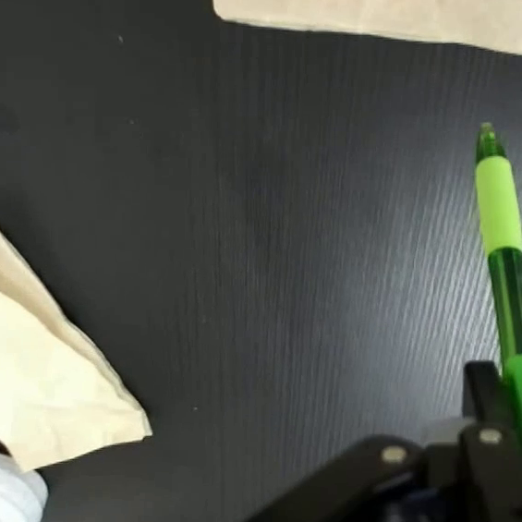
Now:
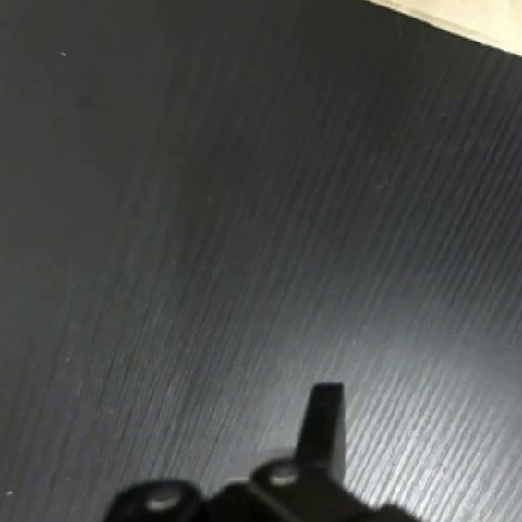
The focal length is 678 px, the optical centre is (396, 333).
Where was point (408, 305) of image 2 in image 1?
[427, 235]
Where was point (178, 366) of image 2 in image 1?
[278, 309]
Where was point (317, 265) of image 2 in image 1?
[353, 223]
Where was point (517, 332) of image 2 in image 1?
hidden
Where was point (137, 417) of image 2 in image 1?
[261, 346]
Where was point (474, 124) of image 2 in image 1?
[439, 98]
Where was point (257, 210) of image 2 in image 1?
[299, 195]
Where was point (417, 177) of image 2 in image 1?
[407, 146]
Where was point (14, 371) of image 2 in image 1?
[172, 334]
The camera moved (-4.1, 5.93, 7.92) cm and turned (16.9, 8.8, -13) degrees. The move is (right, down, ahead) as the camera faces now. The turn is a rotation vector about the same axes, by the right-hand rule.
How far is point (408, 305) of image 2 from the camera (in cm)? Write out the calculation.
Same point in image 1: (427, 235)
Lens distortion: small
Without the rotation = (427, 235) rotated by (-16.9, -8.8, 13) degrees = (321, 433)
Shift in y = 433 - 305 = 128 px
Pixels from centre = 433 - 333 = 100 px
Depth = (focal length × move down - pixels from centre × move ahead) / shift = (678 × 5.93 - 100 × 7.92) / 128 = (4020.54 - 792) / 128 = 3228.54 / 128 = 25.2 cm
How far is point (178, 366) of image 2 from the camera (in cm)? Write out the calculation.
Same point in image 1: (278, 309)
Lens distortion: small
Without the rotation = (278, 309) rotated by (-16.9, -8.8, 13) degrees = (147, 474)
Shift in y = 474 - 366 = 108 px
Pixels from centre = 474 - 333 = 141 px
Depth = (focal length × move down - pixels from centre × move ahead) / shift = (678 × 5.93 - 141 × 7.92) / 108 = (4020.54 - 1116.72) / 108 = 2903.82 / 108 = 26.9 cm
